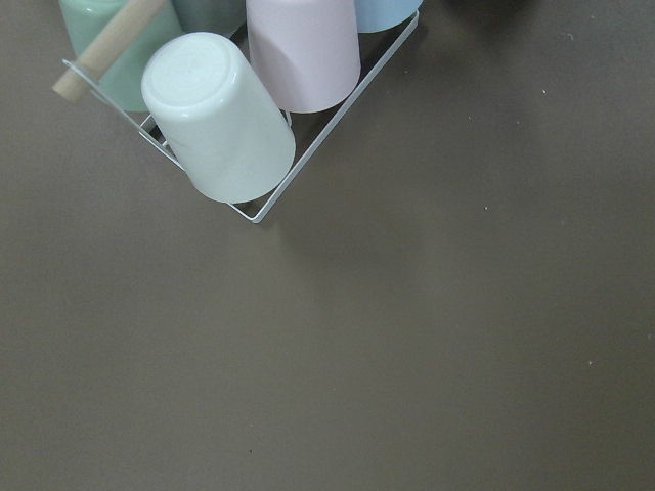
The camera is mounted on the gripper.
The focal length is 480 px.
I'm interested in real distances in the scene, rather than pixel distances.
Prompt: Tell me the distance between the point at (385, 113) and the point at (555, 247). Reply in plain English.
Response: Straight-line distance, the point at (385, 113) to the point at (555, 247): 17.6 centimeters.

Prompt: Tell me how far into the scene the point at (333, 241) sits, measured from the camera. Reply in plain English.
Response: In camera coordinates, the point at (333, 241) has a depth of 39.2 centimeters.

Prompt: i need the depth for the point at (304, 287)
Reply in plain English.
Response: The point at (304, 287) has a depth from the camera of 38.8 centimeters.

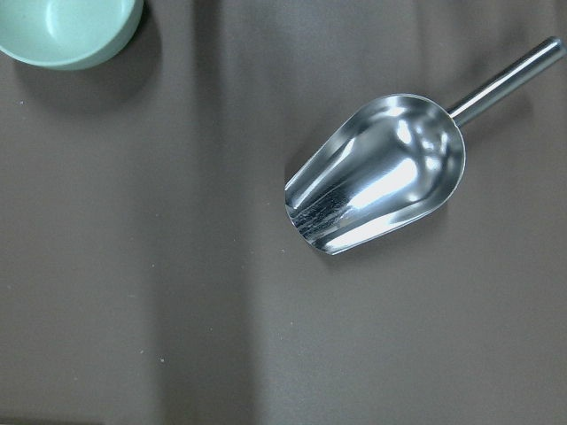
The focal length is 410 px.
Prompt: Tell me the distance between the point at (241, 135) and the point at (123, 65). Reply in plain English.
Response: Straight-line distance, the point at (241, 135) to the point at (123, 65): 12.1 centimeters.

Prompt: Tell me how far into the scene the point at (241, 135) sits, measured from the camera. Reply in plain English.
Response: In camera coordinates, the point at (241, 135) has a depth of 35.3 centimeters.

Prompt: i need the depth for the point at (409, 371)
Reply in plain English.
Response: The point at (409, 371) has a depth from the camera of 34.4 centimeters.

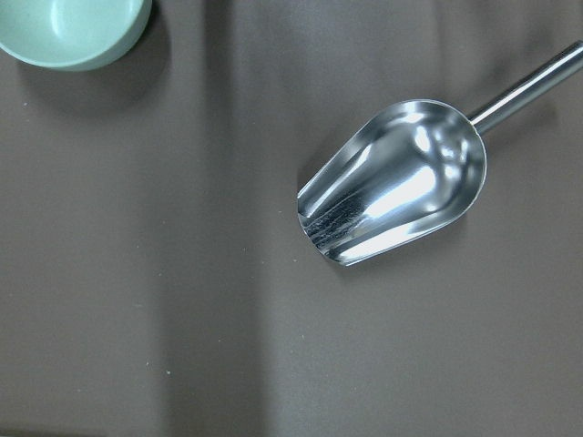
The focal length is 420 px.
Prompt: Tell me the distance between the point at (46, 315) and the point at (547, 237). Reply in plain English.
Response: Straight-line distance, the point at (46, 315) to the point at (547, 237): 41.8 centimeters.

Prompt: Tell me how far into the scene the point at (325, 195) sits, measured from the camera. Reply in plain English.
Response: In camera coordinates, the point at (325, 195) has a depth of 32.6 centimeters.

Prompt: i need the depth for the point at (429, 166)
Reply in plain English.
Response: The point at (429, 166) has a depth from the camera of 31.8 centimeters.

